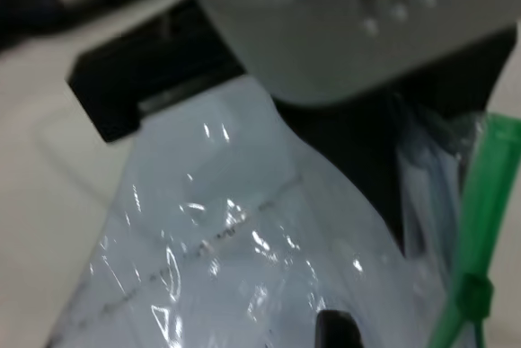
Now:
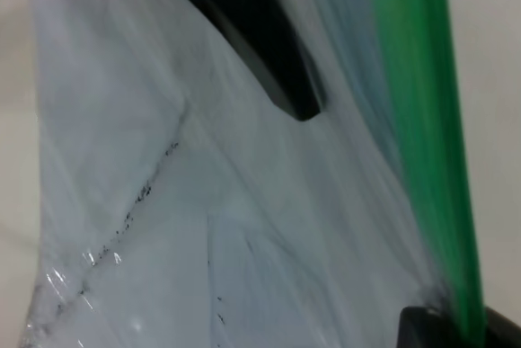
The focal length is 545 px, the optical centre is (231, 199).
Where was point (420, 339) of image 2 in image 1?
on the gripper
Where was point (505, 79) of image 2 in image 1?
out of view
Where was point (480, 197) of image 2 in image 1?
out of view
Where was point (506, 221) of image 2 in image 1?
out of view
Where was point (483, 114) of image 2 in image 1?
out of view
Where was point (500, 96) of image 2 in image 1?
out of view
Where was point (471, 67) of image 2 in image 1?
out of view
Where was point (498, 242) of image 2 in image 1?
out of view
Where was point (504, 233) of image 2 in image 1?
out of view
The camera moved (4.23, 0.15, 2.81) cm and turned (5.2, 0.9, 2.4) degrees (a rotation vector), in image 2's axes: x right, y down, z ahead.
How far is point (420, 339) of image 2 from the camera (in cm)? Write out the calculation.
In image 1: it moves with the camera, so can't triangulate
Depth ≈ 11.9 cm
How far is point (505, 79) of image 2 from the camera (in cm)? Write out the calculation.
In image 1: out of view, so can't triangulate
Depth ≈ 31.1 cm
